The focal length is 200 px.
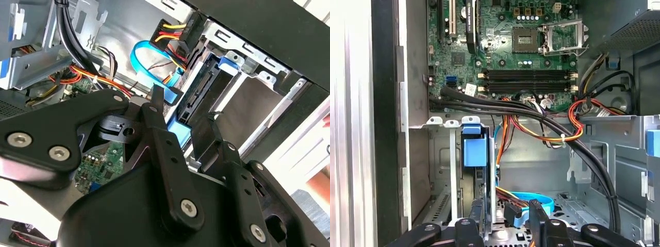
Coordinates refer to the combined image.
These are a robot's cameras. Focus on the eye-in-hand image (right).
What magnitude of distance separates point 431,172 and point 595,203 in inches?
10.24

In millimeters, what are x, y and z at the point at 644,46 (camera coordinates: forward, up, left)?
(298, 118, -222)

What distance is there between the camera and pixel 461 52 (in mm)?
331

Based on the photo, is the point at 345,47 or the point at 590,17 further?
the point at 345,47

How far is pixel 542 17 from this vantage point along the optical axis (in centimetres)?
33.5

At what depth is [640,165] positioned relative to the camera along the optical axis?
203 millimetres

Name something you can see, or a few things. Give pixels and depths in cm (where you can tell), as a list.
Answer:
- blue flat cable (537, 197)
- disk (475, 148): 19.5 cm
- motherboard (505, 46): 33.4 cm

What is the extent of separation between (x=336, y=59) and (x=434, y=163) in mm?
239

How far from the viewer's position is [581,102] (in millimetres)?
308

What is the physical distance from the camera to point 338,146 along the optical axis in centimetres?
33.9

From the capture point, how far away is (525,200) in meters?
0.234

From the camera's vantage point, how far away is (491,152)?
0.206 meters

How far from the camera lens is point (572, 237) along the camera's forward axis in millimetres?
103

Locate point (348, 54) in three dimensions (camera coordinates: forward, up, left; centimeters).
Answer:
(33.7, 12.0, 24.5)

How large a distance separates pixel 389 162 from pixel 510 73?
22.7 cm

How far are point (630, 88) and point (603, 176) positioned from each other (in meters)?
0.201

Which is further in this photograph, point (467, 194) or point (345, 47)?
point (345, 47)
